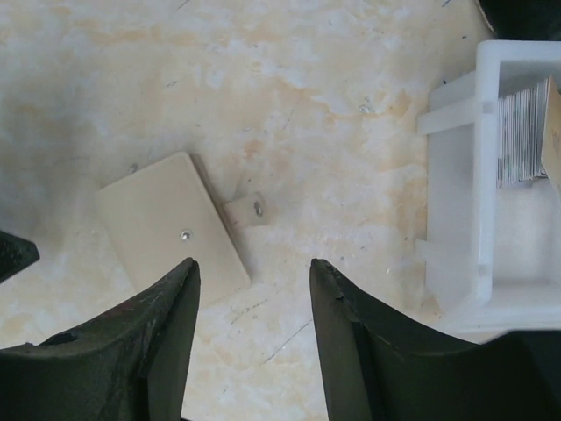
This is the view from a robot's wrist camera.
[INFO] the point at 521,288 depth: 29 centimetres.
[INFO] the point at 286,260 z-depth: 28 centimetres.
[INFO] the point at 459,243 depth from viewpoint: 23 centimetres.
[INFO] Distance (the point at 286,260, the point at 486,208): 14 centimetres.
